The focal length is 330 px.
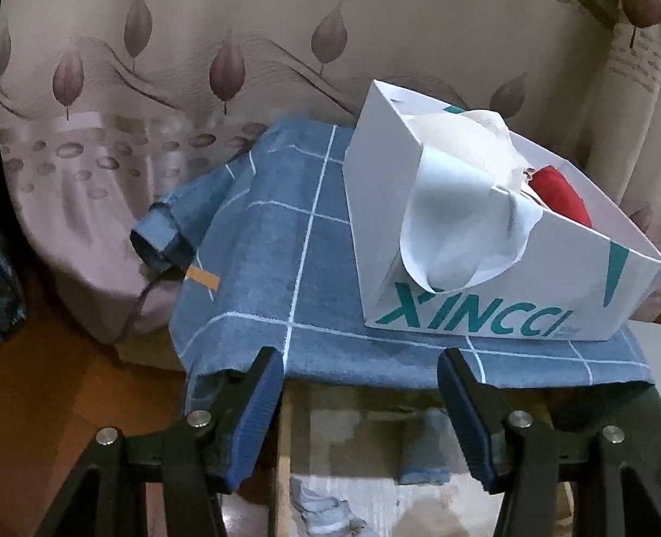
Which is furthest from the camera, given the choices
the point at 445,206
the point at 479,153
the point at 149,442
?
the point at 479,153

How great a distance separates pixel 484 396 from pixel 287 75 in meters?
0.50

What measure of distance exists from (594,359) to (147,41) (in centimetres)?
62.1

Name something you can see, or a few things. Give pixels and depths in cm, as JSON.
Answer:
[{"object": "open wooden drawer", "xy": [365, 512], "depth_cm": 29.9}, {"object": "small light garment", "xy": [335, 531], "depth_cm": 24.9}]

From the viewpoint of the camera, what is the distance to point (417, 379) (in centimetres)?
18.6

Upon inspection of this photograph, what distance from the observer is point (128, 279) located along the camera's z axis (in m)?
0.47

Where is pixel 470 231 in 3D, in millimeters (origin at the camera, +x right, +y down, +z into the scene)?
(71, -19, 159)

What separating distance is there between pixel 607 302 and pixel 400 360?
0.636ft

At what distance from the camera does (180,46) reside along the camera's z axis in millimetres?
336

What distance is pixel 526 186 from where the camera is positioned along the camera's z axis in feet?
0.74

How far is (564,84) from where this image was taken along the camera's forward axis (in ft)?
1.21

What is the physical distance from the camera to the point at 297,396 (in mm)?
391

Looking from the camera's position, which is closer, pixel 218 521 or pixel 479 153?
pixel 218 521

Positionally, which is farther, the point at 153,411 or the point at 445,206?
the point at 153,411

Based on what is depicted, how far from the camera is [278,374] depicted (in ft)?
0.37

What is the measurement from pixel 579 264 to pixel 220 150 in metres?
0.49

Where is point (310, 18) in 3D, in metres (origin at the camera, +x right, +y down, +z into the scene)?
(-0.037, -0.355, 0.376)

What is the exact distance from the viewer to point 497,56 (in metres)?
0.37
